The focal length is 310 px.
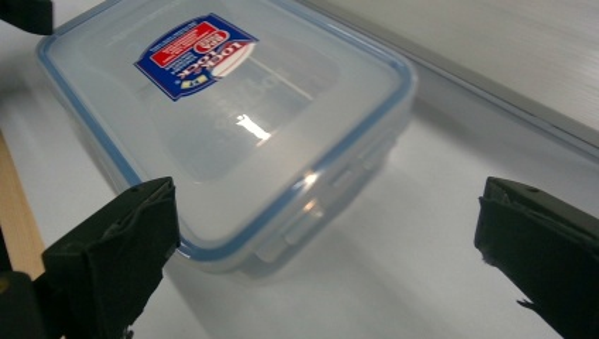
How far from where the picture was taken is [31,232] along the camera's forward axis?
0.654 ft

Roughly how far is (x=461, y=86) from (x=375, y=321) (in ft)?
0.53

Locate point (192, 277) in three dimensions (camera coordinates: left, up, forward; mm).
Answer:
(58, -60, 168)

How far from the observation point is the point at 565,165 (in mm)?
170

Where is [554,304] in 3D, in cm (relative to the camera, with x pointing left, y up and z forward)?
(-5.5, -2.9, 6.6)

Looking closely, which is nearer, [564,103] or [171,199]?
[171,199]

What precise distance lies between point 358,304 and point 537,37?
208 mm

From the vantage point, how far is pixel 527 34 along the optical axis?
206 millimetres

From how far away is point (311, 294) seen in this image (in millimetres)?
156

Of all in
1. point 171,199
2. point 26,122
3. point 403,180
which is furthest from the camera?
point 26,122

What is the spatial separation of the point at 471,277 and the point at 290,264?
9.0 centimetres

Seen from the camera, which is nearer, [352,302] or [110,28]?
[352,302]

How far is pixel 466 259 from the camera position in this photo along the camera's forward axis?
15.4cm

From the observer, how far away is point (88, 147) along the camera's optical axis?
0.23 meters

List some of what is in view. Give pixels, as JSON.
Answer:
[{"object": "container", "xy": [226, 120]}]

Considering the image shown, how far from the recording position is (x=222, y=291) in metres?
0.16

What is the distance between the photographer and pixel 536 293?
0.07 metres

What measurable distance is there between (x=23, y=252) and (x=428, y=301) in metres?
0.24
